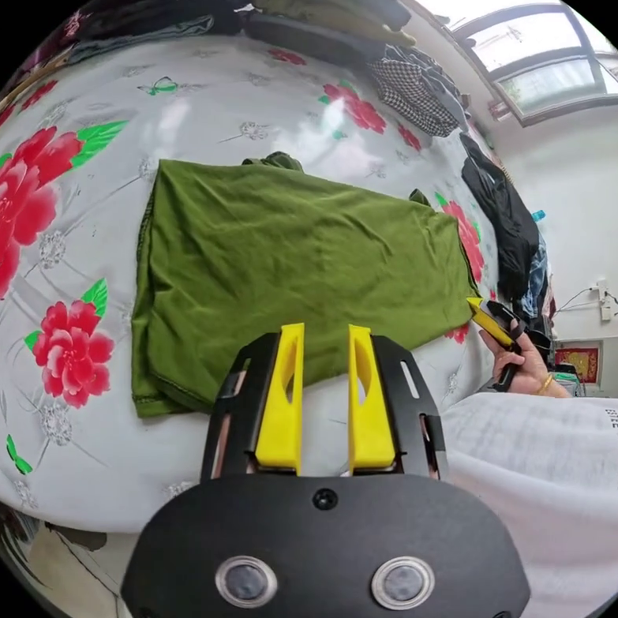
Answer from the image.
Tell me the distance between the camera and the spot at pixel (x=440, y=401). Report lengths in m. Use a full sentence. Along the camera's viewing axis, the spot at pixel (x=440, y=401) is 0.299 m out.
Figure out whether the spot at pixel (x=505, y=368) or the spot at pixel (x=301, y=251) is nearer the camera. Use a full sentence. Comparing the spot at pixel (x=301, y=251) with the spot at pixel (x=505, y=368), the nearer to the camera is the spot at pixel (x=301, y=251).
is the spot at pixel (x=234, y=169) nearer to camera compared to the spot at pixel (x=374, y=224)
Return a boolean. true
